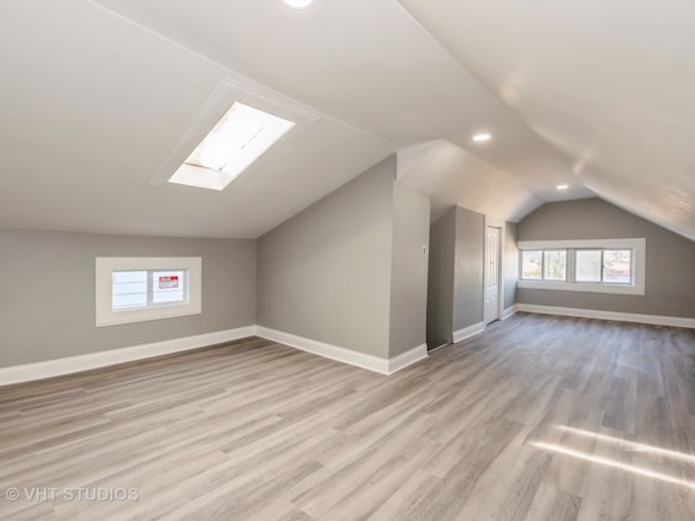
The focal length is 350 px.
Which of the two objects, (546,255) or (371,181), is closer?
(371,181)

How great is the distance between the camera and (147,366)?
401 cm

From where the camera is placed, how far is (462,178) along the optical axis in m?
4.52

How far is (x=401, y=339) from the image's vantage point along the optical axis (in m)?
4.09

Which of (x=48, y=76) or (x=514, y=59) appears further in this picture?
(x=48, y=76)

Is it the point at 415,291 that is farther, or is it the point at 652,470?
the point at 415,291

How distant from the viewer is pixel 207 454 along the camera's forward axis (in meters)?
2.35

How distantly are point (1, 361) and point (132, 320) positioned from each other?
1124mm

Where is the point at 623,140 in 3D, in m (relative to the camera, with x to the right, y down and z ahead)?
(1.67, -0.72, 2.05)

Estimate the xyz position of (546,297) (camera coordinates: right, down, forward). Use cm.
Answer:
(457, 84, 783)

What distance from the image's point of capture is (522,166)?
4.48m

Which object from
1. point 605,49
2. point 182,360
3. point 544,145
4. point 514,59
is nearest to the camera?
point 605,49

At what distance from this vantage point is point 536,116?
2.42 meters

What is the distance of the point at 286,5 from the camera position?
1597 millimetres

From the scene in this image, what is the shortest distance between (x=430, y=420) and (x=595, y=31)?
2.73m

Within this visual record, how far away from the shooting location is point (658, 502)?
6.34 feet

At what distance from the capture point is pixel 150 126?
8.26 ft

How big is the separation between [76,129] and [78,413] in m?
2.22

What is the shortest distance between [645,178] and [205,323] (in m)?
5.16

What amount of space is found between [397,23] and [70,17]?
5.27ft

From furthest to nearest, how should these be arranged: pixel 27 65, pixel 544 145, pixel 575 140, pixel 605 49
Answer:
1. pixel 544 145
2. pixel 575 140
3. pixel 27 65
4. pixel 605 49

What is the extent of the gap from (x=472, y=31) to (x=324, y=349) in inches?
149

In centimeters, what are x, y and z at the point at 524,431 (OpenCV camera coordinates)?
(141, 136, 272)
